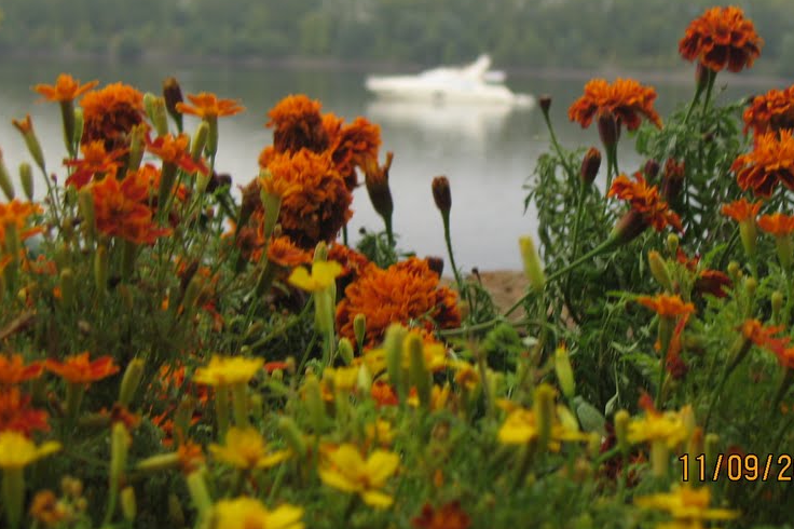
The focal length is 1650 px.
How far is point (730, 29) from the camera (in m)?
0.924
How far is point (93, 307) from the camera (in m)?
0.633
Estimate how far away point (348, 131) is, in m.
0.929
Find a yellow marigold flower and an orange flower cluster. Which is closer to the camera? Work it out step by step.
Yellow marigold flower: pixel (685, 504), depth ≈ 51.2 cm
Orange flower cluster: pixel (397, 299), depth ≈ 75.4 cm
Compare the depths: 51.2 < 75.4
Answer: yellow marigold flower
